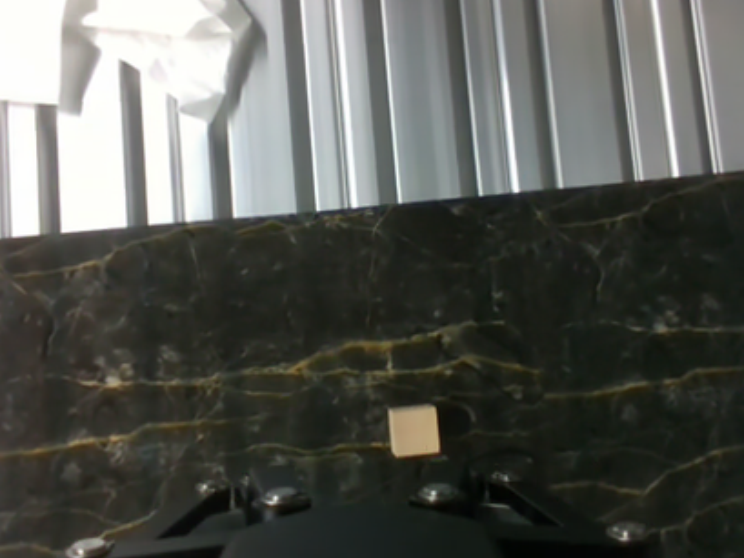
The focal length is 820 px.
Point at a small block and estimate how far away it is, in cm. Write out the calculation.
Location: (415, 442)
Edges: (412, 408), (416, 457)
Apparent span = sqrt((416 - 412)^2 + (457 - 408)^2) = 49 px
Real span ≈ 2.1 cm
Distance from the camera = focal length * real span / apparent span = 820 * 2.1 / 49 = 35.1 cm
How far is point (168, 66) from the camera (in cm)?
39.0
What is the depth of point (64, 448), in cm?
37.2
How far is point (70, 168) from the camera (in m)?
0.39
